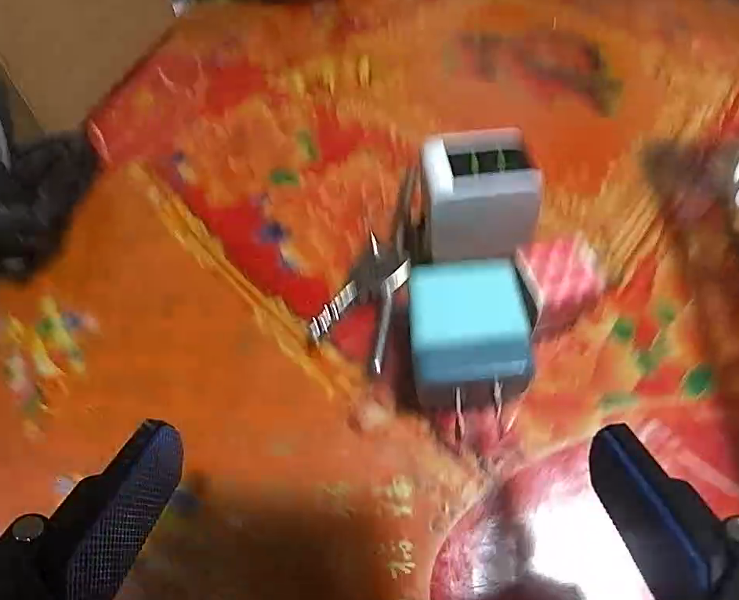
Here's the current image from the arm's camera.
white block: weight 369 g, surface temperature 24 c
- So is the light blue plug adapter at pixel <469, 333> further from the camera than 20 cm, would you say? Return a boolean.
- false
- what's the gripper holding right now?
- it isn't holding anything.
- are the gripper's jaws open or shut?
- wide open
- Pick the farther one: the spot at pixel <645, 248> or the white charger block at pixel <480, 196>.
- The spot at pixel <645, 248> is further away.
- What is the depth value of the spot at pixel <372, 286>?
- I'd estimate 20.8 cm.
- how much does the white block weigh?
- the white block weighs 369 g.
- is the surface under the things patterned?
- yes, it is
- Which of the spot at pixel <672, 512> and the spot at pixel <472, 37> is at the greater distance from the camera?
- The spot at pixel <472, 37> sits farther back.
